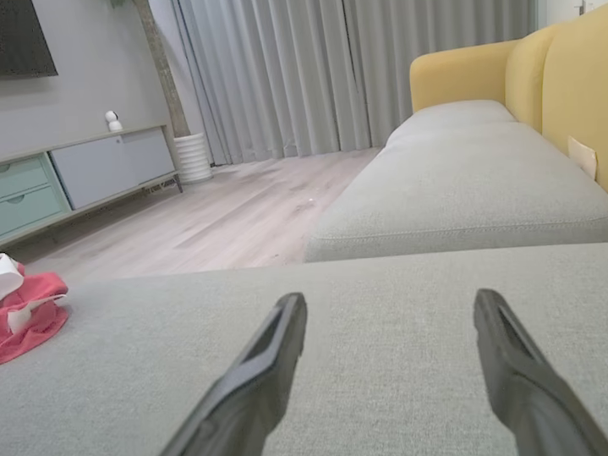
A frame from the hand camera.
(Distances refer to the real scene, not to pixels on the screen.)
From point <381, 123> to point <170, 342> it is 12 ft.
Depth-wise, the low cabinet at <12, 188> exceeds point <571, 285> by 6 ft.
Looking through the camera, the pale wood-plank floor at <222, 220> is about 8 ft away.
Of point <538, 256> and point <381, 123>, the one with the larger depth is point <381, 123>.
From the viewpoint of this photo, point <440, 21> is 11 ft away.
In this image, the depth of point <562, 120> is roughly 4 ft.
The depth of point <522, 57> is 6 ft.
